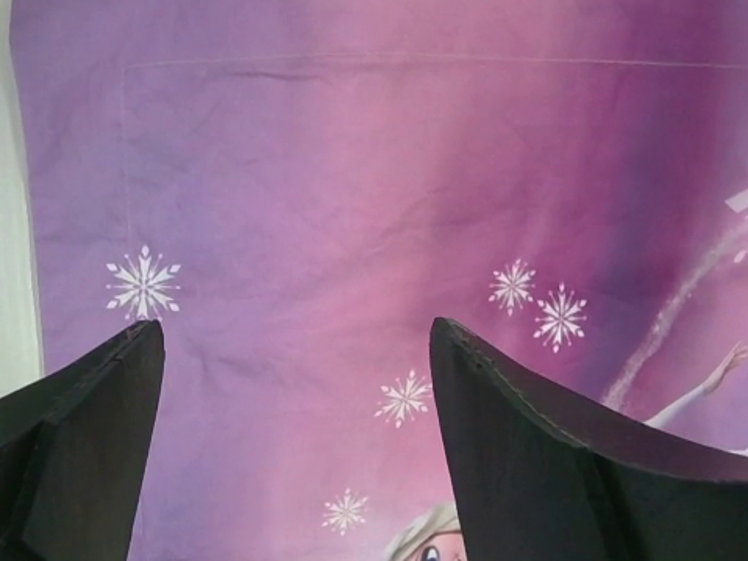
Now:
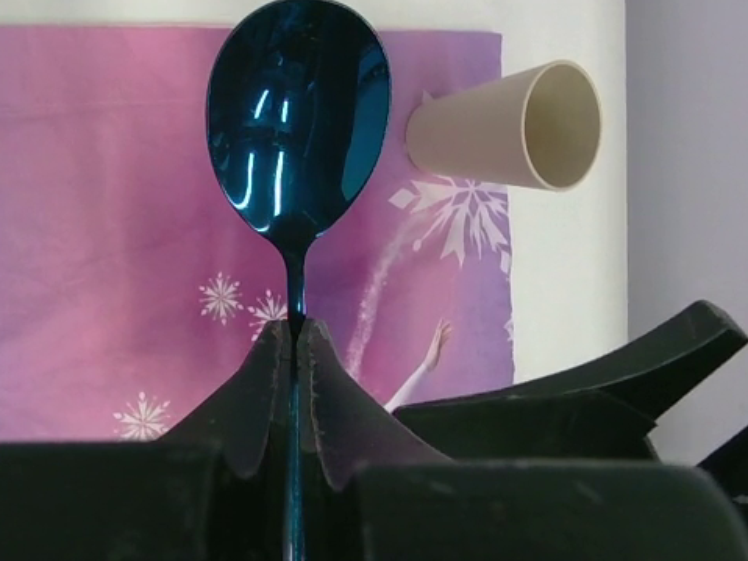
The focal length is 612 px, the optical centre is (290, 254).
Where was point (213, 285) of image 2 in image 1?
[507, 271]
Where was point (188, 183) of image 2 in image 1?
[512, 157]
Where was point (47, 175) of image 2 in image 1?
[372, 132]
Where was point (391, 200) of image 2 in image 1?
[728, 202]
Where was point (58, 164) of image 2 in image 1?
[385, 121]
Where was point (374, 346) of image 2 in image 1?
[655, 360]
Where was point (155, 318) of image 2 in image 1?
[443, 297]
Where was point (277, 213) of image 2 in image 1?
moved
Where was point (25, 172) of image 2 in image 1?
[351, 126]
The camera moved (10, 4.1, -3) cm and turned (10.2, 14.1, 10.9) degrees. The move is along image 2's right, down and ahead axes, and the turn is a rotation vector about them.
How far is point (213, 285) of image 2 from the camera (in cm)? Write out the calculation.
In image 1: (507, 271)
Lens distortion: small
With the camera's turn undone = (507, 271) rotated by (-10.2, -14.1, -10.9) degrees = (360, 351)
Disparity in x = 360 - 213 = 147 px
Pixels from centre = 360 - 290 = 70 px
Depth = (focal length * move right - pixels from centre * move ahead) / disparity = (612 * 10 - 70 * (-3)) / 147 = (6120 - (-210)) / 147 = 6330 / 147 = 43.1 cm
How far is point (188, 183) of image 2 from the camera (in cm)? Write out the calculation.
In image 1: (512, 157)
Lens distortion: small
With the camera's turn undone = (512, 157) rotated by (-10.2, -14.1, -10.9) degrees = (340, 245)
Disparity in x = 340 - 188 = 152 px
Pixels from centre = 340 - 290 = 50 px
Depth = (focal length * move right - pixels from centre * move ahead) / disparity = (612 * 10 - 50 * (-3)) / 152 = (6120 - (-150)) / 152 = 6270 / 152 = 41.2 cm
